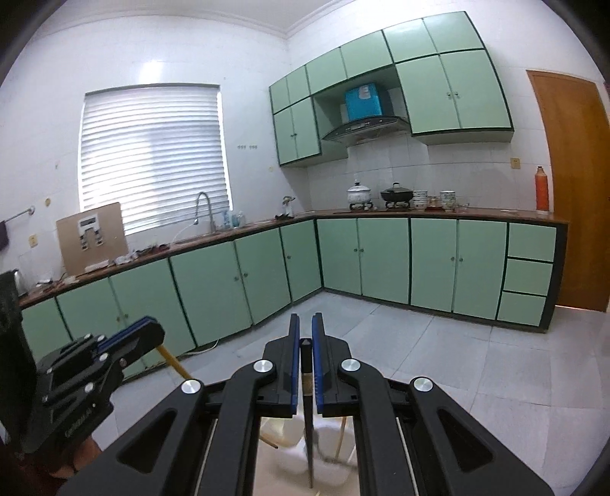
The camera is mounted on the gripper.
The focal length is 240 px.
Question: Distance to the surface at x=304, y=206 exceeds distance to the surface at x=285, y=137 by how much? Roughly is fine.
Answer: 0.5 meters

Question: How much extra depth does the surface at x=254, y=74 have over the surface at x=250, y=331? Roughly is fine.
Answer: 0.3 meters

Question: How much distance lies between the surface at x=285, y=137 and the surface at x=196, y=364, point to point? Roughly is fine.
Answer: 2.3 meters

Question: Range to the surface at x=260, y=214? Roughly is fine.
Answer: 2.4 meters

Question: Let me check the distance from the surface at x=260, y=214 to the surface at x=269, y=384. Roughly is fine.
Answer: 2.4 meters

